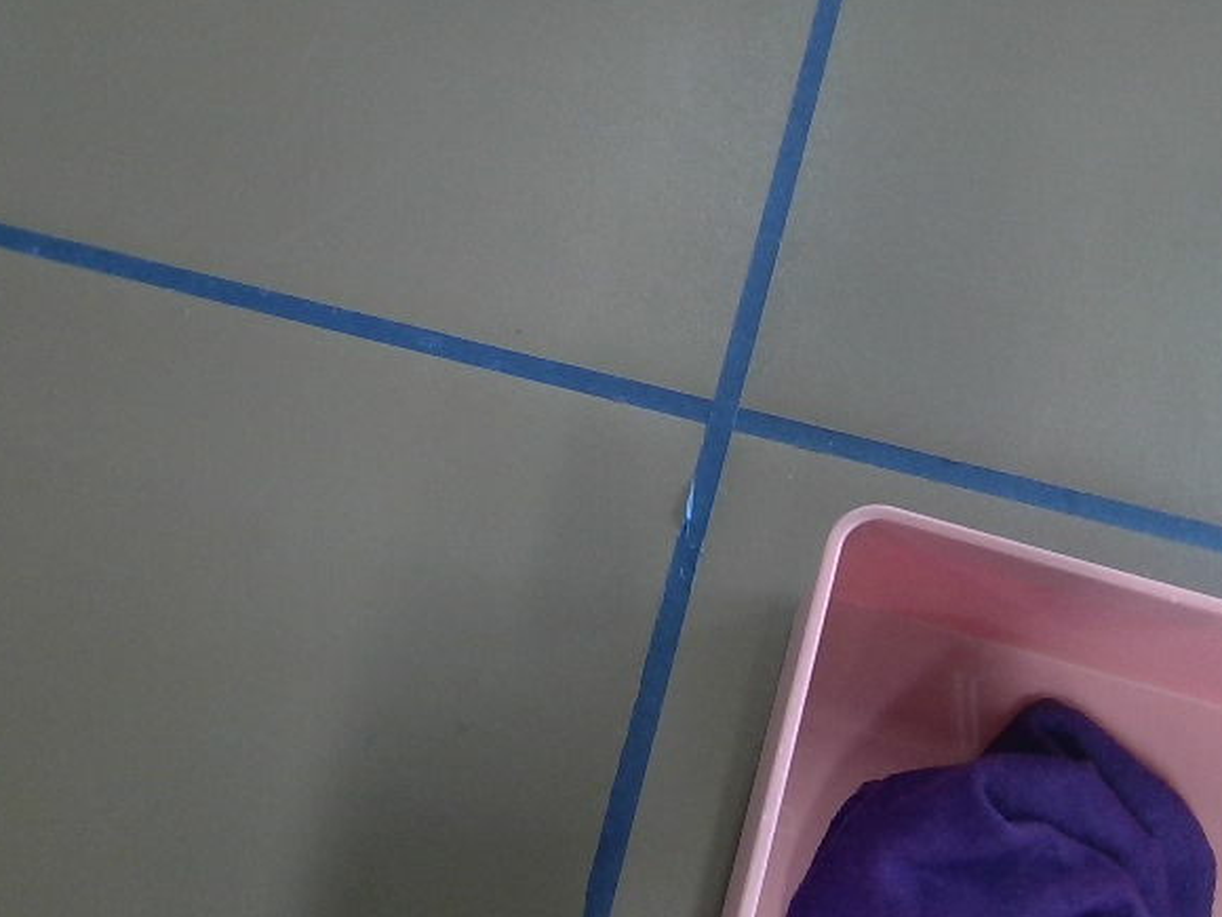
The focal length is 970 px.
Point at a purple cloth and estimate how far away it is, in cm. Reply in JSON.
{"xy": [1048, 852], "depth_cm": 30.7}
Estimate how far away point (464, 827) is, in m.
0.34
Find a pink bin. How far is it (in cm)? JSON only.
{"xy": [938, 625], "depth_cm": 35.8}
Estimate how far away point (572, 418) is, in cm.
38.3
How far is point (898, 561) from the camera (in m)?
0.30
